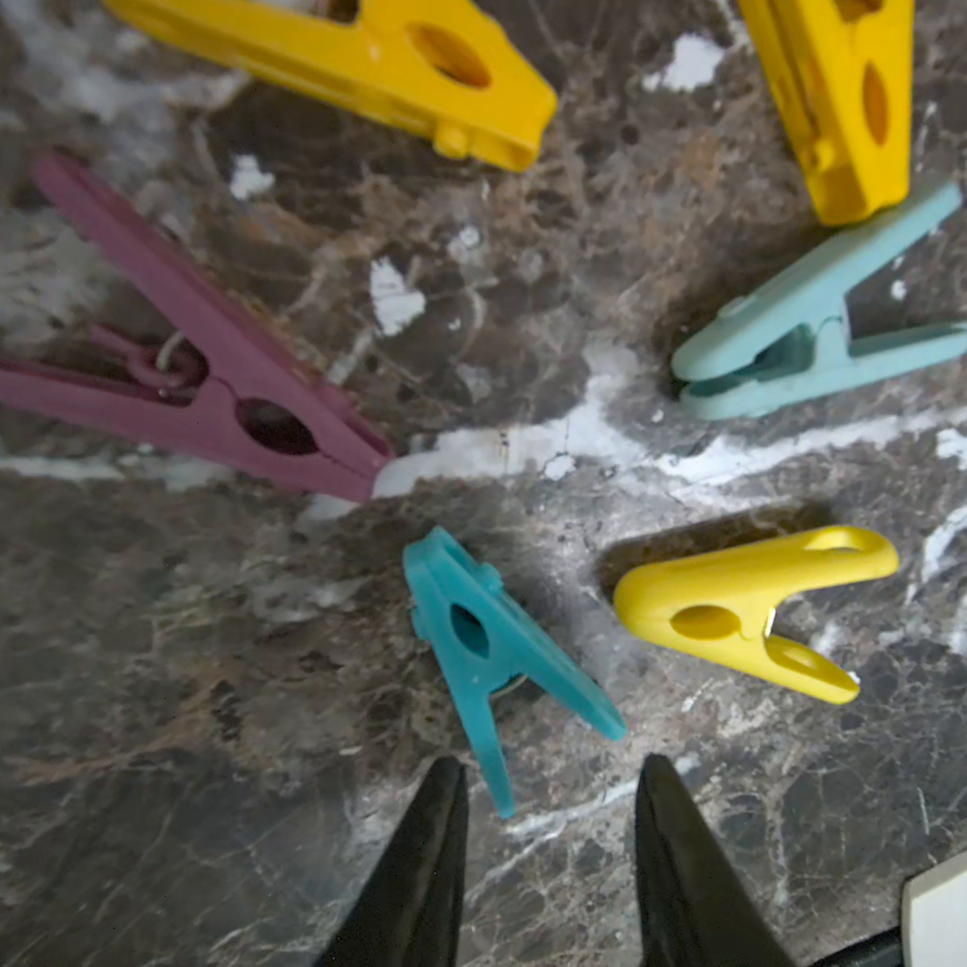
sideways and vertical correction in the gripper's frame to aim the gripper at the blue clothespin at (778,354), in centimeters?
right by 4.3 cm; up by 6.3 cm
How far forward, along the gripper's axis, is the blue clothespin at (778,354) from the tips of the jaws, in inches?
1.5 in
